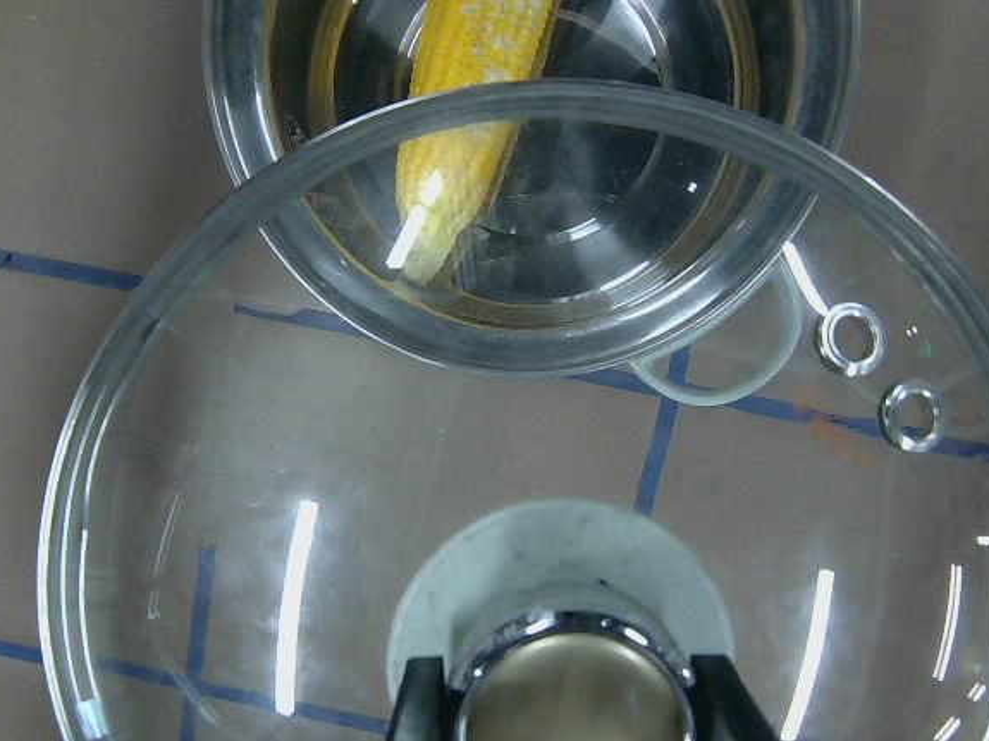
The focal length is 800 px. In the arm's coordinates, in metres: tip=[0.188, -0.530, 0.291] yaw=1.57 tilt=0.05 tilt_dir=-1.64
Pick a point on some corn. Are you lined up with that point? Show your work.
Corn: pixel (475, 42)
Where the gripper would land: (566, 700)
Gap right in the image: about -0.030 m
Gap up in the image: about 0.190 m
Image right, in the arm's axes = (cos(yaw), sin(yaw)) = (cos(1.57), sin(1.57)) = (0.001, 1.000)
Image up, in the arm's axes = (-sin(yaw), cos(yaw)) = (-1.000, 0.001)
Move = gap right * image right + gap up * image up = -0.030 * (0.001, 1.000) + 0.190 * (-1.000, 0.001) = (-0.190, -0.030) m
Target = tip + move = (0.188, -0.530) + (-0.190, -0.030) = (-0.002, -0.560) m
Length of the move = sqrt((-0.190)^2 + (-0.030)^2) = 0.192 m
Lined up (within 0.02 m)? 0.192 >= 0.02, so no
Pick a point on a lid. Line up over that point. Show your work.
Lid: pixel (265, 471)
Where the gripper would land: (566, 700)
Gap right in the image: about -0.166 m
Gap up in the image: about -0.003 m
Image right, in the arm's axes = (cos(yaw), sin(yaw)) = (cos(1.57), sin(1.57)) = (0.001, 1.000)
Image up, in the arm's axes = (-sin(yaw), cos(yaw)) = (-1.000, 0.001)
Move = gap right * image right + gap up * image up = -0.166 * (0.001, 1.000) + (-0.003) * (-1.000, 0.001) = (0.003, -0.166) m
Target = tip + move = (0.188, -0.530) + (0.003, -0.166) = (0.191, -0.696) m
Length of the move = sqrt(0.003^2 + (-0.166)^2) = 0.166 m
Lined up before the move (within 0.02 m)? 0.166 >= 0.02, so no
